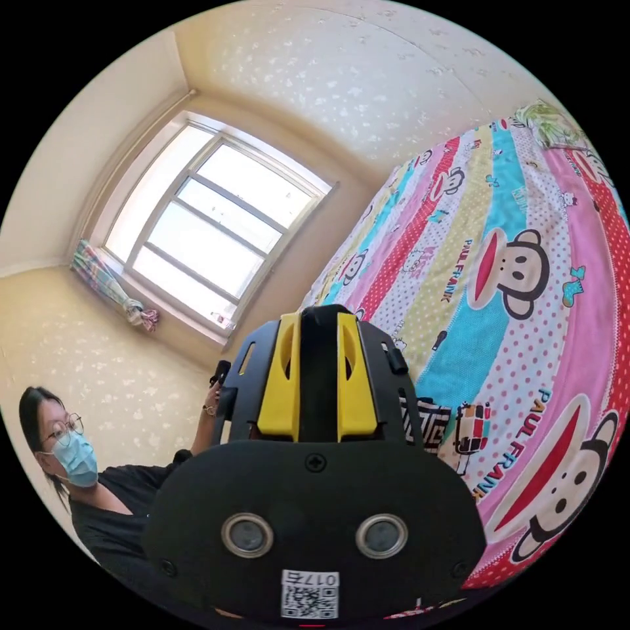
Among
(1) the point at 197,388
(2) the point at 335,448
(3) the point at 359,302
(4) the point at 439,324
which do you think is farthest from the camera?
(1) the point at 197,388

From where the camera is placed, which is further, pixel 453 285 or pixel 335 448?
pixel 453 285

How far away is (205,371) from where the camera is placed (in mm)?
1457

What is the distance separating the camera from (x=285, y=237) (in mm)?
1548

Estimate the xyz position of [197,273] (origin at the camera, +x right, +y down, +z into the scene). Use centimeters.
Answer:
(-106.1, -43.8, 147.0)

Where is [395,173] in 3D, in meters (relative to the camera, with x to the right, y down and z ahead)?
(0.592, -1.051, 0.979)

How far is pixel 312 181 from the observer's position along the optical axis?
139.0 cm

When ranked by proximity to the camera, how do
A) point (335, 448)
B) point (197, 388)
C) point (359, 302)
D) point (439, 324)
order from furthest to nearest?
1. point (197, 388)
2. point (359, 302)
3. point (439, 324)
4. point (335, 448)

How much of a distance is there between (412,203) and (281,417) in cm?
89.6

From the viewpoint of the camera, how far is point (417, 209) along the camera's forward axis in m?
0.57

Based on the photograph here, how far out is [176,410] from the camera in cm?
91.1

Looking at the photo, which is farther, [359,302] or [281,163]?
[281,163]

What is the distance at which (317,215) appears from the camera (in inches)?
54.84

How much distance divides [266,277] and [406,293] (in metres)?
1.23

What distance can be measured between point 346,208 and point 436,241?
1262 mm

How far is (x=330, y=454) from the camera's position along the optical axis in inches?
1.82

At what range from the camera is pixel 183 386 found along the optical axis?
1136 mm

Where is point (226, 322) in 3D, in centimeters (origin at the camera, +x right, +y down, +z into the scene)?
(-75.3, 1.5, 149.1)

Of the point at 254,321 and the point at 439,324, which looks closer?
the point at 439,324

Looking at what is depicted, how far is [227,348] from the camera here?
4.953 feet

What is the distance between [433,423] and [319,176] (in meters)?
1.79

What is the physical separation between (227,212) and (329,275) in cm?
122.5

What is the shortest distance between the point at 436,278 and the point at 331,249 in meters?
1.23
